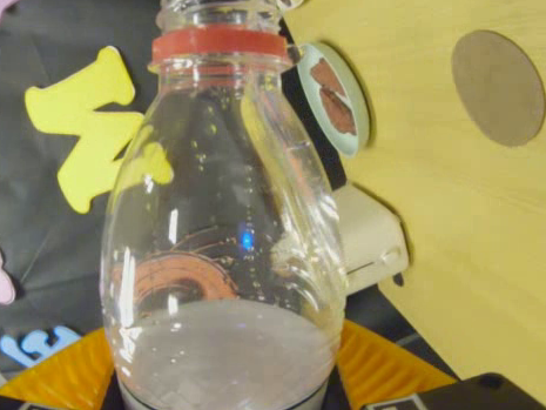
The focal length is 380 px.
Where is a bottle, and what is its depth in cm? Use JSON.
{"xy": [220, 243], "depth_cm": 7.3}
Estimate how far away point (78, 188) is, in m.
0.878
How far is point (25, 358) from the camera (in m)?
1.031
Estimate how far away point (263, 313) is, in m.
0.073
